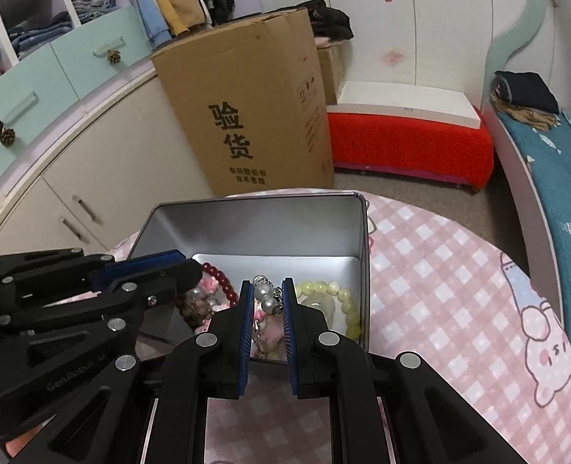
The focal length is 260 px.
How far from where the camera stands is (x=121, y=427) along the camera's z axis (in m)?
0.041

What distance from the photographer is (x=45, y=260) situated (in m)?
0.100

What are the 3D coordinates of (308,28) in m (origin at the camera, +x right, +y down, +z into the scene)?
(0.093, -0.674, 0.677)

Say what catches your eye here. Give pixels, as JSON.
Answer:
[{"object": "pearl strand", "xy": [264, 297]}]

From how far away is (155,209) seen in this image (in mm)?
172

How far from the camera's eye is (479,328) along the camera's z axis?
13.7 cm

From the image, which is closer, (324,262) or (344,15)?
(324,262)

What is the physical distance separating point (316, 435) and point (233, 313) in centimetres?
10.4

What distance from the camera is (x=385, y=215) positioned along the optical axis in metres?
0.214

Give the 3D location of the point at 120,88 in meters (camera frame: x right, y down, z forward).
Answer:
(-0.565, -0.505, 0.679)

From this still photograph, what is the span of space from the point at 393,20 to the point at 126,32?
3.704 ft

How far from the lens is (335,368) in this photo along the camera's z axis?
6.9 centimetres

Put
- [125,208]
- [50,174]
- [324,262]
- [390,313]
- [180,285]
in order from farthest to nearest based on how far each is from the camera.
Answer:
[125,208] → [50,174] → [324,262] → [390,313] → [180,285]

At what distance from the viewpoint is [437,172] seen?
1.043m

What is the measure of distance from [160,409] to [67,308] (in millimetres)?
59

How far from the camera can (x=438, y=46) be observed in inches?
33.43

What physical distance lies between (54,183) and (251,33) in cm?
63.6

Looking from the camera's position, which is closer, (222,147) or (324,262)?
(324,262)
